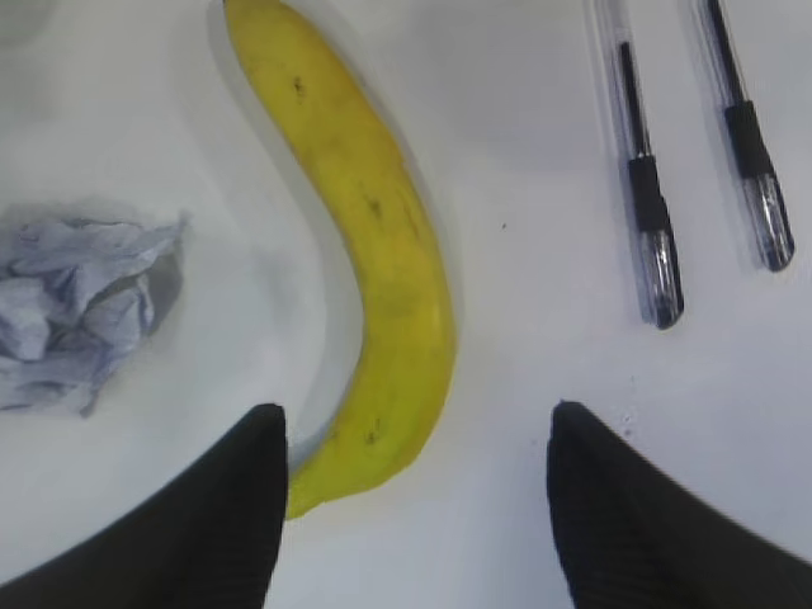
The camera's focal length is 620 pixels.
Q: Can you tell me whether the paper at column 76, row 305 is within 20 centimeters of the gripper's fingertips in a straight line?
(A) Yes (B) No
A: A
Q: In the wrist camera image, does the banana at column 381, row 242 need to be moved right or left to be at the paper at column 76, row 305?
(A) right (B) left
A: B
Q: Picture the gripper moving 20 centimeters forward the way it points: would its fingertips end up short of the banana at column 381, row 242?
(A) No (B) Yes
A: A
